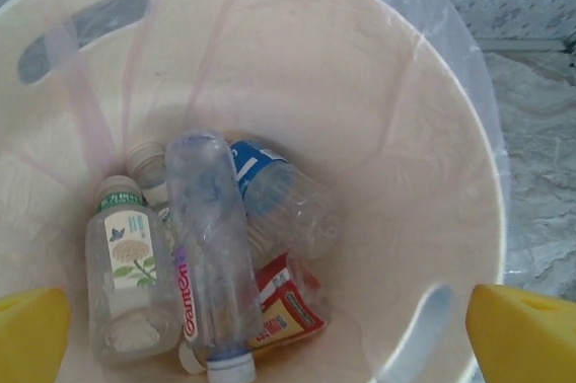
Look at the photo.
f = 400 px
Cutting the photo along a vertical line between the white cap seen at x=229, y=374 and the green label seen at x=112, y=200, which half, right or left, would the white cap seen at x=229, y=374 end up in?
Right
Were the white cap seen at x=229, y=374 swapped with the green label seen at x=112, y=200, would the white cap seen at x=229, y=374 move toward the left side of the frame?
Yes
